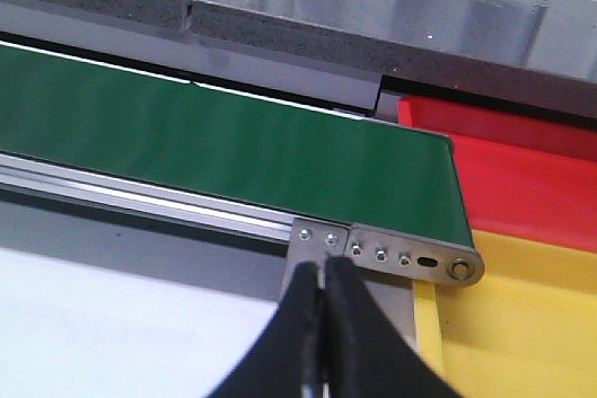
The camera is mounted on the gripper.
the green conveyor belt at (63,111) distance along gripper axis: 27.1 centimeters
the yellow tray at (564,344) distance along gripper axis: 20.0 centimeters
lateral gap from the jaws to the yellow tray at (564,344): right by 15.5 centimeters
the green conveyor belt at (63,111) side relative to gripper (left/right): left
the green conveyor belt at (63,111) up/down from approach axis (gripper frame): down by 3.8 centimeters
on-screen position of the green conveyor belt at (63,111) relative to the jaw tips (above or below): above
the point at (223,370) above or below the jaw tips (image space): below
